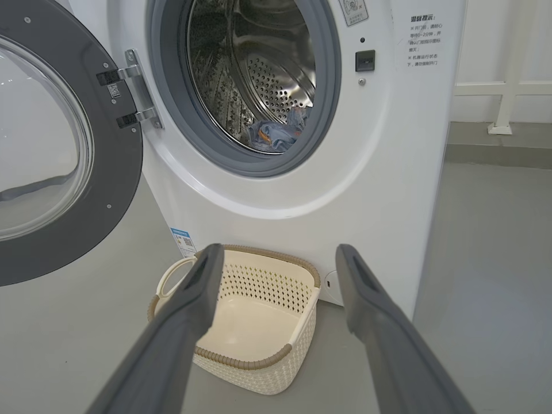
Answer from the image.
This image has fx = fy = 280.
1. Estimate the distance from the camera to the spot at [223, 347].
536 mm
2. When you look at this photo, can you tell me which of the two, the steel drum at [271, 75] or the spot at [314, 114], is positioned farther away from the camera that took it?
the steel drum at [271, 75]
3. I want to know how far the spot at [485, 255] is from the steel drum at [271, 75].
644 mm
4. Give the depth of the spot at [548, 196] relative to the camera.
747 mm
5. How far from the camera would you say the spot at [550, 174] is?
812 mm
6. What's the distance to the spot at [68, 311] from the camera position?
676 mm
